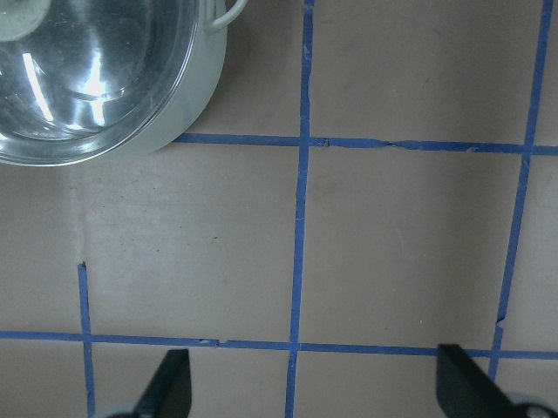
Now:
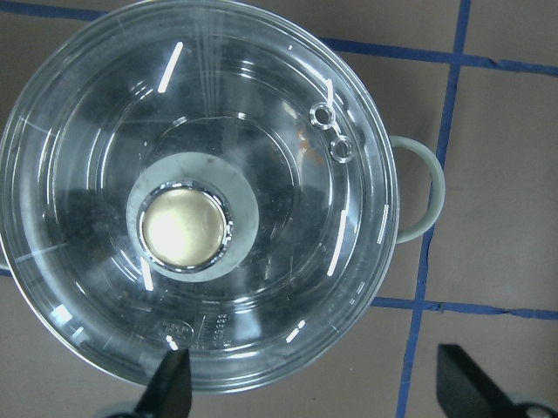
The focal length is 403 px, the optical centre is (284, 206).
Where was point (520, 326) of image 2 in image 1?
[407, 159]
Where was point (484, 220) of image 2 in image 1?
[360, 52]
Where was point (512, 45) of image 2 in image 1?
out of view
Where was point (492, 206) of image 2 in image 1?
[366, 38]
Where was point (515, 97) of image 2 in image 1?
out of view
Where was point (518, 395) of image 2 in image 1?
[411, 229]
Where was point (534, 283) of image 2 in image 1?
[417, 114]
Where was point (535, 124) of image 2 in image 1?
out of view
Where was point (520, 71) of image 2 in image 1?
out of view
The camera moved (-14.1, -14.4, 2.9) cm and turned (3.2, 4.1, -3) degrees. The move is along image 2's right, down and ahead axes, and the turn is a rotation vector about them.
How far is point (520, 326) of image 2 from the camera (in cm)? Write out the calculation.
In image 1: (407, 159)
Lens distortion: small
Without the rotation = (407, 159) rotated by (-3.2, -4.1, 3) degrees = (377, 188)
Disparity in x = 377 - 520 = -143 px
Pixels from centre = 377 - 284 = 93 px
Depth = (focal length * move right - pixels from centre * move ahead) / disparity = (403 * (-14.1) - 93 * 2.9) / (-143) = (-5682.3 - 269.7) / (-143) = -5952 / (-143) = 41.6 cm
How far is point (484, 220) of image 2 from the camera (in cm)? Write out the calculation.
In image 1: (360, 52)
Lens distortion: small
Without the rotation = (360, 52) rotated by (-3.2, -4.1, 3) degrees = (336, 82)
Disparity in x = 336 - 484 = -148 px
Pixels from centre = 336 - 284 = 52 px
Depth = (focal length * move right - pixels from centre * move ahead) / disparity = (403 * (-14.1) - 52 * 2.9) / (-148) = (-5682.3 - 150.8) / (-148) = -5833.1 / (-148) = 39.4 cm
